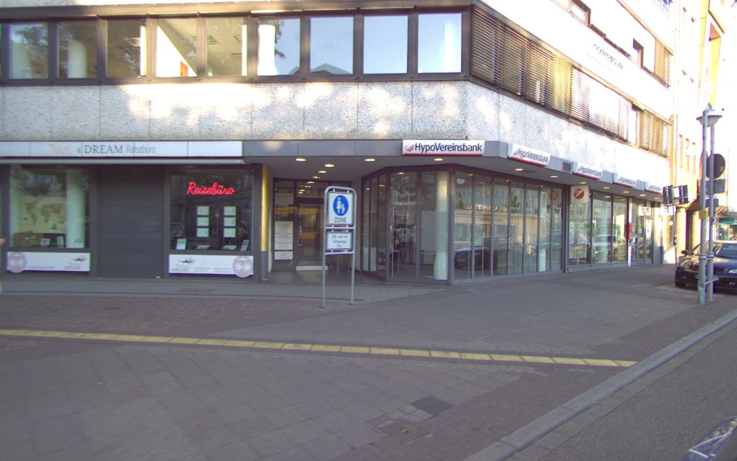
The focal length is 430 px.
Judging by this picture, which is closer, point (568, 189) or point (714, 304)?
point (714, 304)

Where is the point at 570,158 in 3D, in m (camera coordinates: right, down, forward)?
(5.61, -1.91, 12.26)

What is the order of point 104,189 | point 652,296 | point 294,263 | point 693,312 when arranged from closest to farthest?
point 693,312, point 652,296, point 104,189, point 294,263

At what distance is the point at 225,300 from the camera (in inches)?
325

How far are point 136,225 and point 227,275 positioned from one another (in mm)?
2870

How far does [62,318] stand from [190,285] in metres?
3.82

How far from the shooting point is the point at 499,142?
9.86 metres

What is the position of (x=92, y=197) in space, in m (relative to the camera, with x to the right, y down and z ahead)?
(-7.45, -0.86, 11.51)

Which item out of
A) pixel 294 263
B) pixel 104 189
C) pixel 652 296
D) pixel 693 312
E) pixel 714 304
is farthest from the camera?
pixel 294 263

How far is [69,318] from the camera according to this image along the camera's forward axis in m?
6.53

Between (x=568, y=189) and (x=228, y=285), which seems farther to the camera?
(x=568, y=189)

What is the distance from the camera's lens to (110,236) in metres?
11.6

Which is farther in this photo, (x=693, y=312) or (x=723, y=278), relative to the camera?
(x=723, y=278)

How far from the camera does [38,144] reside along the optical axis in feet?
34.1

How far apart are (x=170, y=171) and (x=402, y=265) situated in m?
9.07

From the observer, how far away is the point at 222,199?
68.2 feet

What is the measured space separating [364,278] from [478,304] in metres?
4.21

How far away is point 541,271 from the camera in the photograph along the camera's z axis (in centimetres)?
1426

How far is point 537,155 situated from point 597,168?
3537 millimetres

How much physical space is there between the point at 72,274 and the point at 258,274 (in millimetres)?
5156

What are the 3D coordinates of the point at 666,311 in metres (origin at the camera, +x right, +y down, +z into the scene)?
(5.76, 1.51, 8.56)

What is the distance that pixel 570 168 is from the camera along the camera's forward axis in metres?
12.3

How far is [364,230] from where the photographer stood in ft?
48.5
